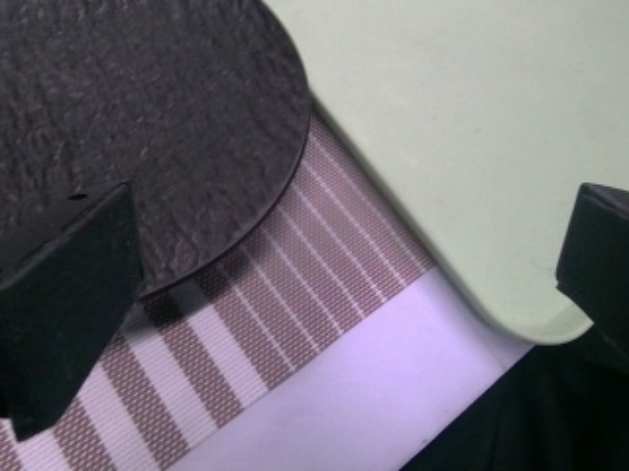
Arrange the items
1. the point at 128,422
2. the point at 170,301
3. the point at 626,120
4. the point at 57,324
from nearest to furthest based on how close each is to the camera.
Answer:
the point at 57,324 → the point at 128,422 → the point at 170,301 → the point at 626,120

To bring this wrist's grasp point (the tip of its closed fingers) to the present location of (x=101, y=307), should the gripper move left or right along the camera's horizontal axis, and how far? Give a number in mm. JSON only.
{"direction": "left", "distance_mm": 44}

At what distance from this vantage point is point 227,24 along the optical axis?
0.22m

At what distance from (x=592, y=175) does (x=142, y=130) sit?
0.24m

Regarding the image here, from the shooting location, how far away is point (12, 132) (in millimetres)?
186

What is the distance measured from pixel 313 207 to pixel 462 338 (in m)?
0.09

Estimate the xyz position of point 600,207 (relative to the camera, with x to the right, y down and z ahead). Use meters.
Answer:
(0.052, -0.005, 0.077)

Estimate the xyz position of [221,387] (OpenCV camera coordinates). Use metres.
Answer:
(-0.035, 0.058, 0.162)

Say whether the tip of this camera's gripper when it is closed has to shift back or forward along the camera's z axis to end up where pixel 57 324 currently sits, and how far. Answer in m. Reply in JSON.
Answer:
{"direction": "back", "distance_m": 0.042}

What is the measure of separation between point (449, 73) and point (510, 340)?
6.26 inches

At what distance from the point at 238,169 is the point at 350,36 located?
0.13 meters

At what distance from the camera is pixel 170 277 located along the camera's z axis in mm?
155

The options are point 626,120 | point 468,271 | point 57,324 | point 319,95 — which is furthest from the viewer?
point 626,120

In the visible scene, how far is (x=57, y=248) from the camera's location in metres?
0.06

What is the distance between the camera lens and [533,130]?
247 millimetres

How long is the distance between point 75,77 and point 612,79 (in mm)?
324

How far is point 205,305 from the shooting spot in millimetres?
175

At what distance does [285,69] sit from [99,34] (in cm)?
9.6

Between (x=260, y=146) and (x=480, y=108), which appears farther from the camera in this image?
(x=480, y=108)

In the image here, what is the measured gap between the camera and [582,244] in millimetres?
82

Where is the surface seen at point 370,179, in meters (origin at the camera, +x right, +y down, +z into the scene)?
(0.029, -0.028, 0.217)

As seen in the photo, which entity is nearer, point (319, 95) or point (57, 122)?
point (57, 122)

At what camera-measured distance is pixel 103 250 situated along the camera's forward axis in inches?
2.97

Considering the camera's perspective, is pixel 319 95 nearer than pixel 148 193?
No

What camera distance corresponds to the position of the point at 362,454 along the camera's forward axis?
16.1 cm

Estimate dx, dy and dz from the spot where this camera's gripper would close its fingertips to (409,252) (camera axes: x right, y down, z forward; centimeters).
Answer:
(3.9, 1.3, 9.5)

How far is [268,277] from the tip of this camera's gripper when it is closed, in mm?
84
